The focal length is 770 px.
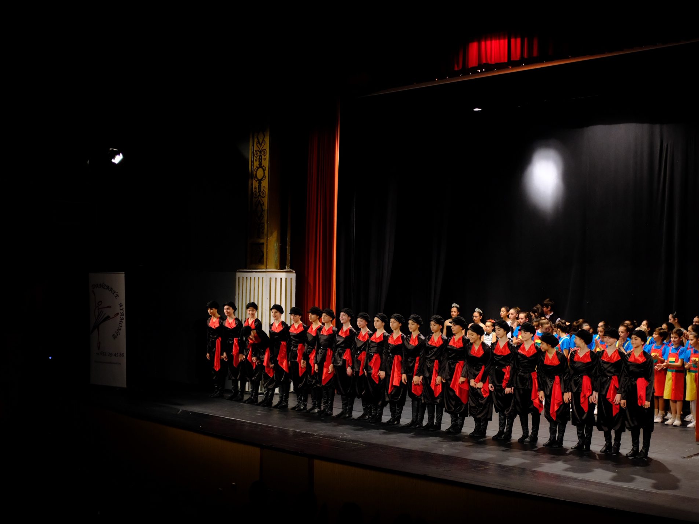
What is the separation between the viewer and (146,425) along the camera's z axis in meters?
5.67

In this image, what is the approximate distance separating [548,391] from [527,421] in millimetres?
565

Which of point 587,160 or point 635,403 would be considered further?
point 587,160

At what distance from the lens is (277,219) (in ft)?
36.0

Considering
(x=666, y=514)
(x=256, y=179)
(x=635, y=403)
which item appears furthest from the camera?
(x=256, y=179)

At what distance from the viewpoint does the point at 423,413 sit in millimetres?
8411

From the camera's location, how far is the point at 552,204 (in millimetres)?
11561

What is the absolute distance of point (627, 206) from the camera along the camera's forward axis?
1080 cm

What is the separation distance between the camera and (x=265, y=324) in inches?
431

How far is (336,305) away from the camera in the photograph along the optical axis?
11924 millimetres

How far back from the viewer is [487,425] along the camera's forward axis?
8.49 m

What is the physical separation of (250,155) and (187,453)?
671 centimetres

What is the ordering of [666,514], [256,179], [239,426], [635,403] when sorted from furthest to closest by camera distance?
[256,179] > [239,426] > [635,403] > [666,514]

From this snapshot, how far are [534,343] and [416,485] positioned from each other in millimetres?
4040

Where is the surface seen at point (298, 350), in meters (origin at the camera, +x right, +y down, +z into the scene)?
(-0.61, 1.06, 9.28)

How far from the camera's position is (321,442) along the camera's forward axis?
755cm

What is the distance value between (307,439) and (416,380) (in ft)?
4.41

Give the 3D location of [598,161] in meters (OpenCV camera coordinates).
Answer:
(3.62, -1.46, 11.06)

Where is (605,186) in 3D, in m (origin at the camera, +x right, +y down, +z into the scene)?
(3.71, -1.10, 10.99)

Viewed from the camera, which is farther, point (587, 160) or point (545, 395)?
point (587, 160)

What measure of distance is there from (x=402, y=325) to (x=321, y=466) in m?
4.81

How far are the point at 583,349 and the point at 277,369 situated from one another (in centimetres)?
393

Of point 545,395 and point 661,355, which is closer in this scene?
point 545,395
